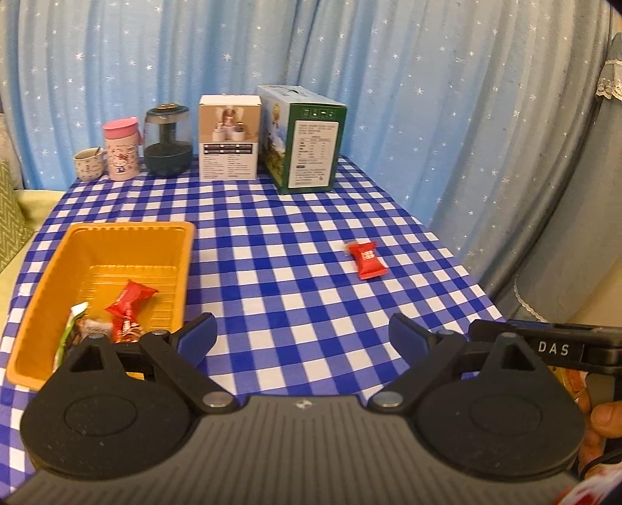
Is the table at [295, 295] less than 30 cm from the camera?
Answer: Nope.
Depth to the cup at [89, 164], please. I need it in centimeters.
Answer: Close to 55.3 cm.
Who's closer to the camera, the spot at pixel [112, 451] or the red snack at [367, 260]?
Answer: The spot at pixel [112, 451] is nearer.
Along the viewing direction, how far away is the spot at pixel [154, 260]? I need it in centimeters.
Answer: Approximately 40.7 cm.
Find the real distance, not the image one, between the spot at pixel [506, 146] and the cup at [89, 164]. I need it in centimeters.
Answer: Best guess: 135.7 cm.
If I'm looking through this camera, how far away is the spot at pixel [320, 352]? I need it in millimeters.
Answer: 345 mm.
